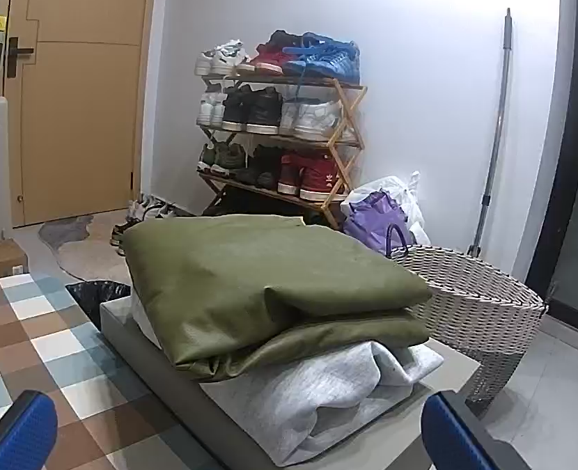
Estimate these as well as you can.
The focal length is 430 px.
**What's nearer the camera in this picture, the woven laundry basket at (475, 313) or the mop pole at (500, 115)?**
The woven laundry basket.

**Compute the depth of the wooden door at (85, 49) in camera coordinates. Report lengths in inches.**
76.8 inches.

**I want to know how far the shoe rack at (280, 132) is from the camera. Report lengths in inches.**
55.7 inches.

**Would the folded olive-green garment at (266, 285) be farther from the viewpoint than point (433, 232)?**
Nope.

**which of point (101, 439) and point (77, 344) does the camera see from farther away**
Point (77, 344).

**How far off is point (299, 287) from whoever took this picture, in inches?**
13.1 inches.

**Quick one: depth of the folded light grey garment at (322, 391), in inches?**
12.6 inches.

